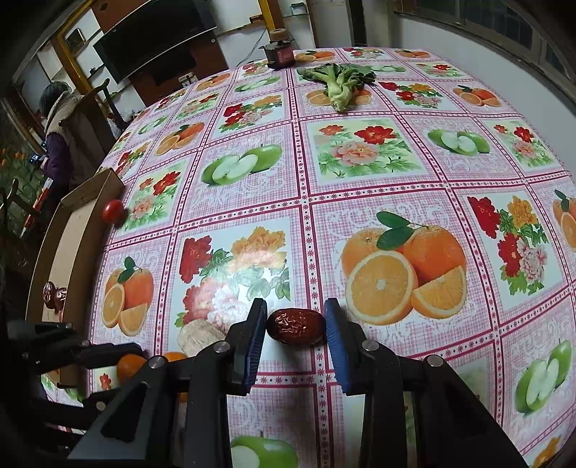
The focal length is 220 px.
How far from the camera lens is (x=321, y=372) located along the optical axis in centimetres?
11.3

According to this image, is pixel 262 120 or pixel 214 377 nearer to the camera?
pixel 214 377

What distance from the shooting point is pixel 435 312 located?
4.44 inches

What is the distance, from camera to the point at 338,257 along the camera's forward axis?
14.2 centimetres

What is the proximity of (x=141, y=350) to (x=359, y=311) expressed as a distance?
16.8 centimetres

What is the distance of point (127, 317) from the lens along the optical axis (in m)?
0.155

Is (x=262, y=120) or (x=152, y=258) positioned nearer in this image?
(x=152, y=258)

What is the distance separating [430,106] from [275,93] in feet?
0.760

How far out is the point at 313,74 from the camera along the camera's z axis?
0.269m

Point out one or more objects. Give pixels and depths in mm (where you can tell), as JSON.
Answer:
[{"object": "leafy green vegetable", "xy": [338, 81], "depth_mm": 218}, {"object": "cardboard box", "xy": [77, 230]}, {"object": "cherry tomato", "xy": [113, 211], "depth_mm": 205}, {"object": "wrinkled red date", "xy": [296, 328], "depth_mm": 112}]

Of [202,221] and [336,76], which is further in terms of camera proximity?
[336,76]

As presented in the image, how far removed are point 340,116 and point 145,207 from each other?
252 mm

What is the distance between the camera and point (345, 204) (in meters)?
0.160

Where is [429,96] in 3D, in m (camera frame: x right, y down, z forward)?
(0.198, -0.221, 0.221)

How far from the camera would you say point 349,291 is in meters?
0.131

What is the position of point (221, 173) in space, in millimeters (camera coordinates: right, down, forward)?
(-74, -76, 209)

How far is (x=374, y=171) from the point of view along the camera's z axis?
16.9 cm

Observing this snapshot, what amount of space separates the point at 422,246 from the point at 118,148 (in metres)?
0.580
